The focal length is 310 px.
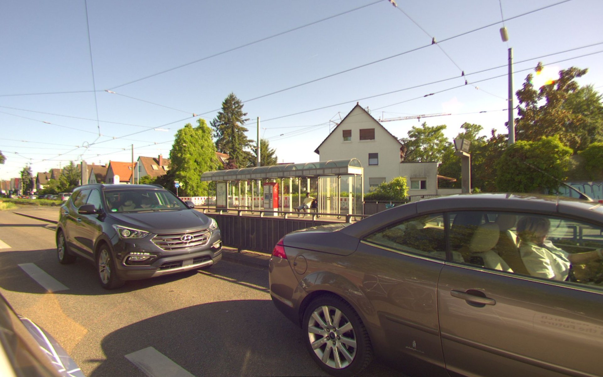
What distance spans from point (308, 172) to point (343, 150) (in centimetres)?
2142

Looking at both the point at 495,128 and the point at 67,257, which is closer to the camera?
the point at 67,257

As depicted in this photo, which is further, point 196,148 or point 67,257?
point 196,148

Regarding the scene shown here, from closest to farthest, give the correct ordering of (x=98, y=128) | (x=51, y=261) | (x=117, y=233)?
(x=117, y=233) → (x=51, y=261) → (x=98, y=128)

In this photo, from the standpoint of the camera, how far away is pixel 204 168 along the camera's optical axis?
158ft

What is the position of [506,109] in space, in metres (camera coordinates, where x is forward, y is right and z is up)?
(19.94, 13.34, 4.82)

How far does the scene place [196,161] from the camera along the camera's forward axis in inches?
1826

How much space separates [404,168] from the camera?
3466 centimetres

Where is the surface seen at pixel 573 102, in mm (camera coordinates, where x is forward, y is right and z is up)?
(38340, 33778, 10123)

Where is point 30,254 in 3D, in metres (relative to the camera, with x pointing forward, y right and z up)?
(7.85, -6.66, -1.63)

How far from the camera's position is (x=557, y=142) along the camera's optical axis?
18081 mm

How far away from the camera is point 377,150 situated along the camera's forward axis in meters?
35.6

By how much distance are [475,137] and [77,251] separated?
46616mm

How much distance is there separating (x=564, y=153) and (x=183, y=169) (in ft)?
136

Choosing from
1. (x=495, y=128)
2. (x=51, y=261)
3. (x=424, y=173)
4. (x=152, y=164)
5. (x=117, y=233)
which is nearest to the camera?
(x=117, y=233)

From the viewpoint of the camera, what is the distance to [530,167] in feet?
62.1

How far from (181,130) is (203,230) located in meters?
44.1

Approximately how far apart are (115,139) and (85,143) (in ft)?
17.1

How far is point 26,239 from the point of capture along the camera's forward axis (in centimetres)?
1052

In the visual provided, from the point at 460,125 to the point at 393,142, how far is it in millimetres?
15146

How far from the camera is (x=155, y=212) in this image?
225 inches

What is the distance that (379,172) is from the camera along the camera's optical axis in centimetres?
3552

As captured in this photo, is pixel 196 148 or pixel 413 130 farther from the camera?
pixel 413 130
